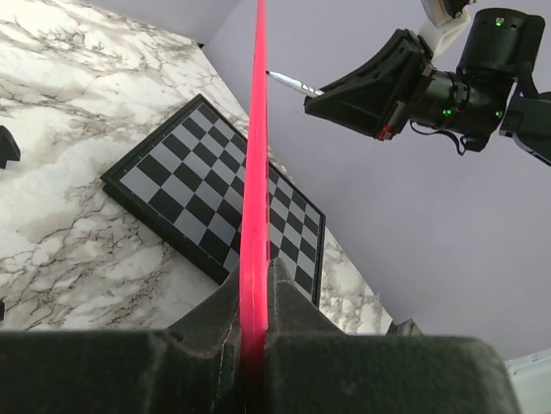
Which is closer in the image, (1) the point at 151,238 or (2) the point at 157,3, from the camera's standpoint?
(1) the point at 151,238

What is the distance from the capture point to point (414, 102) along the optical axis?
0.391m

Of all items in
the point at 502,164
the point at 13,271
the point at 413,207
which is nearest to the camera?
the point at 13,271

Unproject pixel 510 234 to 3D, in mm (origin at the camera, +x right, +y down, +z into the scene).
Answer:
(415, 49, 673)

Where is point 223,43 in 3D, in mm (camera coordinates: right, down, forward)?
(-114, -357, 857)

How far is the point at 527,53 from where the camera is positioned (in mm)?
389

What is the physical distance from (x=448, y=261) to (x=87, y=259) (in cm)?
62.8

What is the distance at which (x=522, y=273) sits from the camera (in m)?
0.672

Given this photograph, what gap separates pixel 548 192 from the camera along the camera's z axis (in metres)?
0.638

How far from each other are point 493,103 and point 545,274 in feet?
1.371

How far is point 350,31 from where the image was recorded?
73.7cm

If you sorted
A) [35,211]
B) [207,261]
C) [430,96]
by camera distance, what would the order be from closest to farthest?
[35,211]
[430,96]
[207,261]

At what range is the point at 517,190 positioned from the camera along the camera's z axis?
658 mm

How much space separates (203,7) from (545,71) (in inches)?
24.58

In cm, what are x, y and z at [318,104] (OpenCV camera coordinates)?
(4.6, -11.0, 41.6)

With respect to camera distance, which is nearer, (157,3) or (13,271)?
(13,271)

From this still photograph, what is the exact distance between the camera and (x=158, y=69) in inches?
25.24

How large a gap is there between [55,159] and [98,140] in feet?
0.217

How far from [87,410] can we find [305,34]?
831 millimetres

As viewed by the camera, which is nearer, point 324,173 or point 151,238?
point 151,238

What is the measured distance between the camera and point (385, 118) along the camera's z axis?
1.336 feet

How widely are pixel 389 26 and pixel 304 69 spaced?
0.581 ft

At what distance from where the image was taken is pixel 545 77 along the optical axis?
24.24 inches
